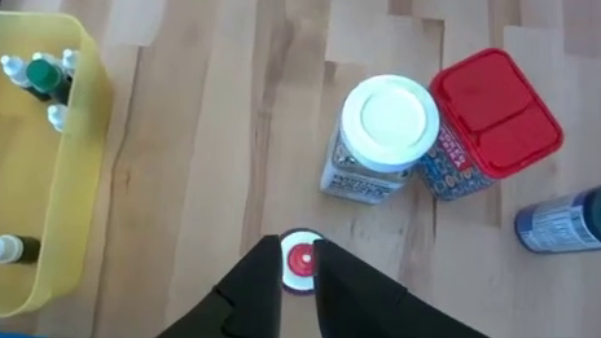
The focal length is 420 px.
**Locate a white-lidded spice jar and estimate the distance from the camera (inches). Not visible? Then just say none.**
[384, 139], 7.5 inches

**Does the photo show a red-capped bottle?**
yep

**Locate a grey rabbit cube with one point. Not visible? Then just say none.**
none

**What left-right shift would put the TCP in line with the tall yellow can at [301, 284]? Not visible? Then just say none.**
none

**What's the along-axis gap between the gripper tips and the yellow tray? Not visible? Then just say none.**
around 6.6 inches

